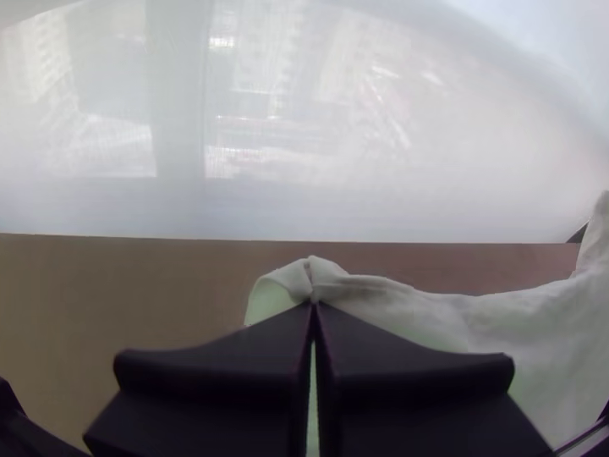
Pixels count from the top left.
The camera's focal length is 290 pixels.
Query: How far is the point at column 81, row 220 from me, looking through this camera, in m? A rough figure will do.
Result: 0.43m or so.
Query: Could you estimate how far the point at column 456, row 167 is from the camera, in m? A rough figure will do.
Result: Around 0.49m.
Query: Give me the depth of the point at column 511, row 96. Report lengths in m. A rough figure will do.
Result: Roughly 0.37m from the viewpoint.
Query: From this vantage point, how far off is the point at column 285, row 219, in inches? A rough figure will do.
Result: 21in, roughly.
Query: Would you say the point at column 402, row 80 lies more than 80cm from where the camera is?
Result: no
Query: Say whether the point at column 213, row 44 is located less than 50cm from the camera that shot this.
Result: yes
